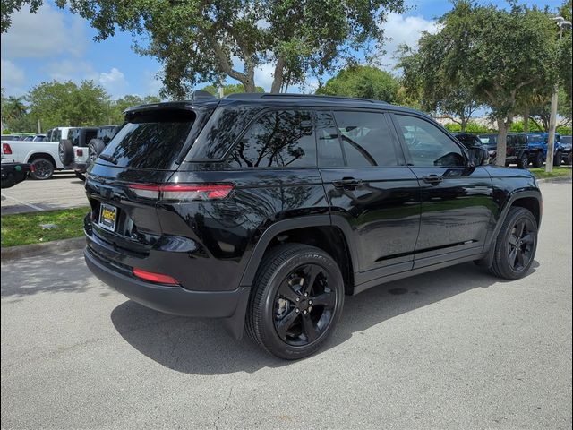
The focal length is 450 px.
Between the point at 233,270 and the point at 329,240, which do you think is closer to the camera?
the point at 233,270

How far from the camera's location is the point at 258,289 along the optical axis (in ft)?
9.82

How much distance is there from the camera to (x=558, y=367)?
10.2 ft

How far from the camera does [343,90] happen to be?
128ft

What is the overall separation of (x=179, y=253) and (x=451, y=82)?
15874mm

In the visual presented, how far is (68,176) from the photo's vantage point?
59.3 feet

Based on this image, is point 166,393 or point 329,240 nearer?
point 166,393

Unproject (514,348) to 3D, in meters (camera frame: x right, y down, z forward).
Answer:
(1.73, 1.01, 3.40)

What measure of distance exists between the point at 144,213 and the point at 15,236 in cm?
461

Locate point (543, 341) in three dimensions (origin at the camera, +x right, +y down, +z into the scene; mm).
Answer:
(2023, 996, 3520)

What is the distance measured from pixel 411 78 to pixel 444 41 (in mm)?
2226

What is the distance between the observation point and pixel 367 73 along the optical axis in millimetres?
41969

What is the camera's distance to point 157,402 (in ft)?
8.79

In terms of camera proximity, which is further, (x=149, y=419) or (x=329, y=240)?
(x=329, y=240)

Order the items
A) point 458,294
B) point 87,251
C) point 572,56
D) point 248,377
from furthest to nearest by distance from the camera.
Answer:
point 572,56, point 458,294, point 87,251, point 248,377

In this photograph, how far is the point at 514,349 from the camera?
3.37 meters

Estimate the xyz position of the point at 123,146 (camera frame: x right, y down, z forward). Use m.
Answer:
(-1.25, -0.52, 3.42)

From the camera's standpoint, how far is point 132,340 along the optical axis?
11.4 ft

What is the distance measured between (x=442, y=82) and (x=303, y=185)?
605 inches

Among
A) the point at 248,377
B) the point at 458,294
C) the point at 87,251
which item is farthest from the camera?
the point at 458,294

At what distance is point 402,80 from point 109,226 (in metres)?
17.4

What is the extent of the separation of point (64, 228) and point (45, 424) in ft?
16.3

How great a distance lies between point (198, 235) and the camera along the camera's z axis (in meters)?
2.70
